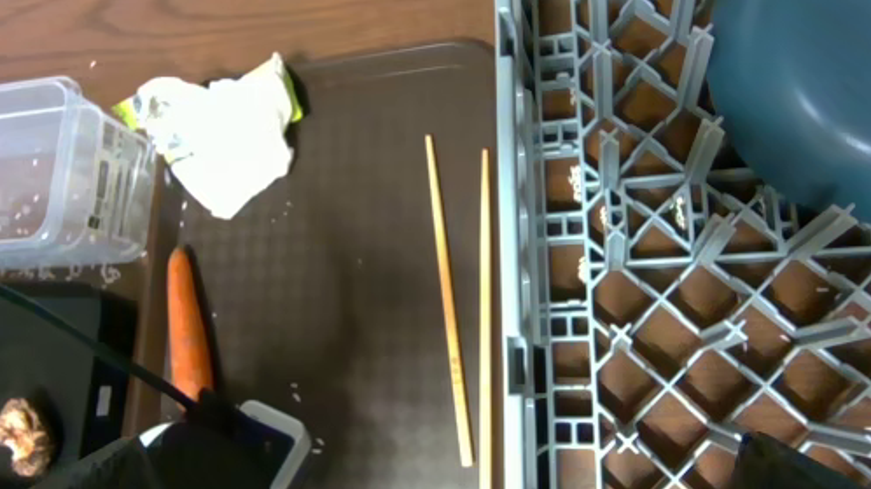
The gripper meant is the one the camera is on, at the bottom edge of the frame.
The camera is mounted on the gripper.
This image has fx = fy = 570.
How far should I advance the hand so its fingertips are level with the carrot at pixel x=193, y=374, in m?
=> Roughly 0.282 meters ahead of the tips.
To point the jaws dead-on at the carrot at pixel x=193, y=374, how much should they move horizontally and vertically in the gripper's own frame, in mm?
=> You'd move 194 millimeters left and 172 millimeters down.
